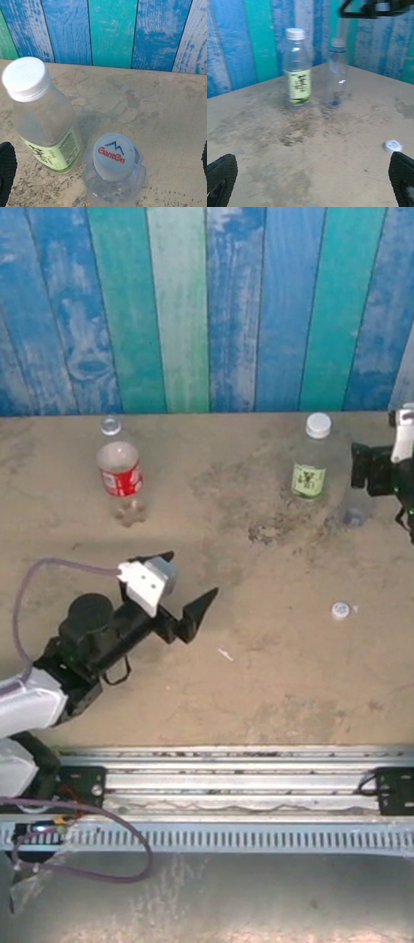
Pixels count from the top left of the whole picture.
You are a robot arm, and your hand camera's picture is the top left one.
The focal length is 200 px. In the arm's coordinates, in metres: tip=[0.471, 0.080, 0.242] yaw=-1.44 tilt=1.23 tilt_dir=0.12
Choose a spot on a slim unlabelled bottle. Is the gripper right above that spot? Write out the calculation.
Slim unlabelled bottle: at (114, 190)
Where the gripper would land: (109, 198)
Offset right in the picture: about 0.004 m
Offset up in the picture: about 0.005 m
Picture right, in the arm's axes = (cos(yaw), sin(yaw)) = (cos(-1.44), sin(-1.44)) = (0.130, -0.991)
Picture up, in the arm's axes = (-sin(yaw), cos(yaw)) = (0.991, 0.130)
Move = offset right * picture right + offset up * picture up = 0.004 * (0.130, -0.991) + 0.005 * (0.991, 0.130) = (0.005, -0.003) m
Goal = tip + move = (0.471, 0.080) + (0.005, -0.003) = (0.476, 0.077) m
Length of the move = sqrt(0.005^2 + (-0.003)^2) = 0.006 m
Lined up (within 0.02 m)? 0.006 < 0.02, so yes
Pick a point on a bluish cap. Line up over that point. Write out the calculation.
Bluish cap: at (114, 157)
Where the gripper would land: (109, 198)
Offset right in the picture: about 0.004 m
Offset up in the picture: about 0.019 m
Picture right, in the arm's axes = (cos(yaw), sin(yaw)) = (cos(-1.44), sin(-1.44)) = (0.130, -0.991)
Picture up, in the arm's axes = (-sin(yaw), cos(yaw)) = (0.991, 0.130)
Move = offset right * picture right + offset up * picture up = 0.004 * (0.130, -0.991) + 0.019 * (0.991, 0.130) = (0.019, -0.001) m
Goal = tip + move = (0.471, 0.080) + (0.019, -0.001) = (0.490, 0.079) m
Length of the move = sqrt(0.019^2 + (-0.001)^2) = 0.019 m
Already lined up (within 0.02 m)? 0.019 < 0.02, so yes
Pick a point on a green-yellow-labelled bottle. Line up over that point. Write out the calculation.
Green-yellow-labelled bottle: at (47, 130)
Where the gripper would land: (109, 198)
Offset right in the picture: about -0.064 m
Offset up in the picture: about 0.066 m
Picture right, in the arm's axes = (cos(yaw), sin(yaw)) = (cos(-1.44), sin(-1.44)) = (0.130, -0.991)
Picture up, in the arm's axes = (-sin(yaw), cos(yaw)) = (0.991, 0.130)
Move = offset right * picture right + offset up * picture up = -0.064 * (0.130, -0.991) + 0.066 * (0.991, 0.130) = (0.057, 0.072) m
Goal = tip + move = (0.471, 0.080) + (0.057, 0.072) = (0.528, 0.152) m
Length of the move = sqrt(0.057^2 + 0.072^2) = 0.092 m
Already lined up (within 0.02 m)? 0.092 >= 0.02, so no
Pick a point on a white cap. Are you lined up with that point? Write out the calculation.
White cap: at (26, 78)
Where the gripper would land: (109, 198)
Offset right in the picture: about -0.071 m
Offset up in the picture: about 0.081 m
Picture right, in the arm's axes = (cos(yaw), sin(yaw)) = (cos(-1.44), sin(-1.44)) = (0.130, -0.991)
Picture up, in the arm's axes = (-sin(yaw), cos(yaw)) = (0.991, 0.130)
Move = offset right * picture right + offset up * picture up = -0.071 * (0.130, -0.991) + 0.081 * (0.991, 0.130) = (0.071, 0.081) m
Goal = tip + move = (0.471, 0.080) + (0.071, 0.081) = (0.542, 0.161) m
Length of the move = sqrt(0.071^2 + 0.081^2) = 0.108 m
Lined up (within 0.02 m)? 0.108 >= 0.02, so no
